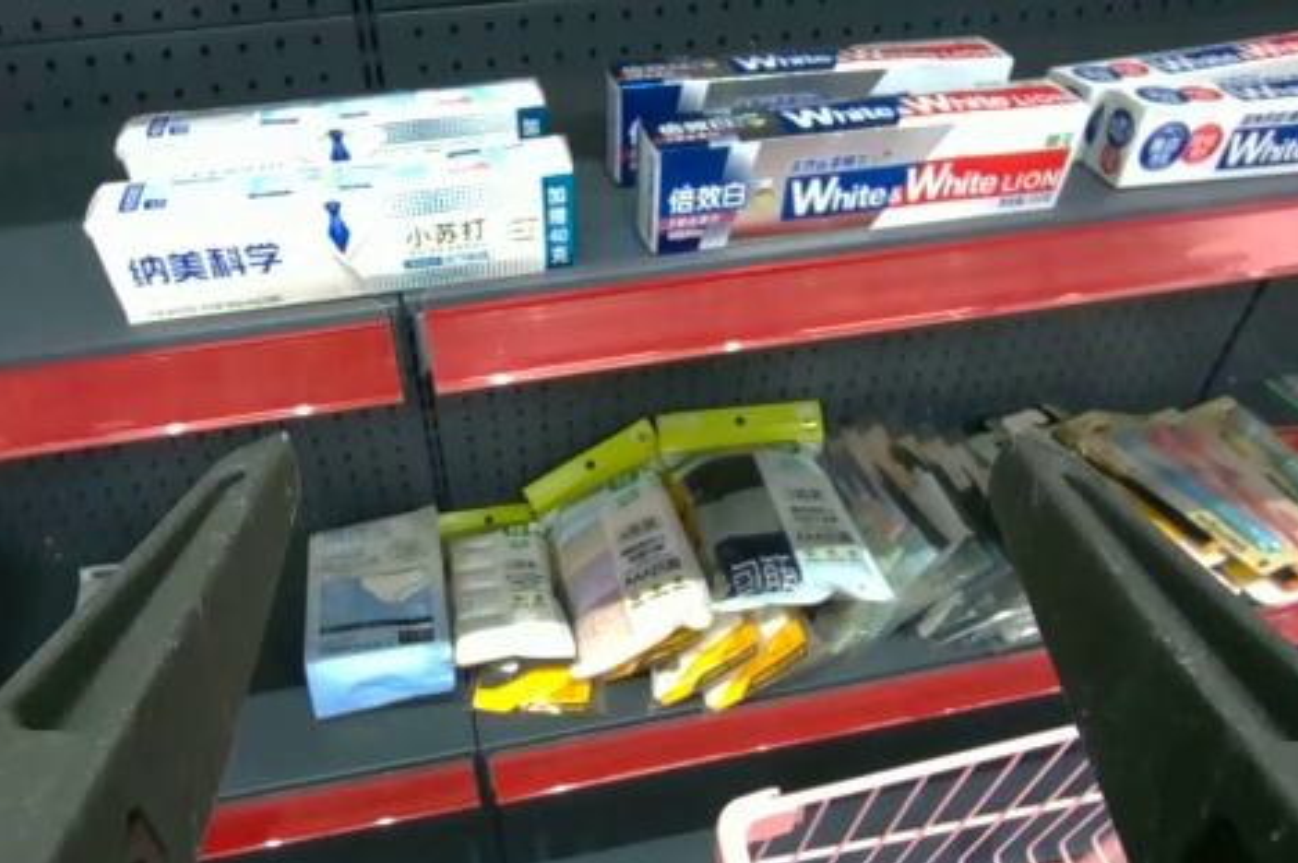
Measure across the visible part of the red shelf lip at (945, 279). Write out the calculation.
Real size ≈ 3.9 cm
Edges: (941, 243), (951, 320)
Size in the image = sqrt((951 - 941)^2 + (320 - 243)^2) = 78 px
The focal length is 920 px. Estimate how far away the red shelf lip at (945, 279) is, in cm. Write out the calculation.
Distance = focal length * real size / size in the image = 920 * 3.9 / 78 = 46.0 cm
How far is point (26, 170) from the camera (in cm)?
56.2
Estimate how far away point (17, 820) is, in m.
0.070
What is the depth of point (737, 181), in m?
0.432
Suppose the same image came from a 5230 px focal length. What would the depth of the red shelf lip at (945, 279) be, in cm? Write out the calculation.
Distance = focal length * real size / size in the image = 5230 * 3.9 / 78 = 261.5 cm
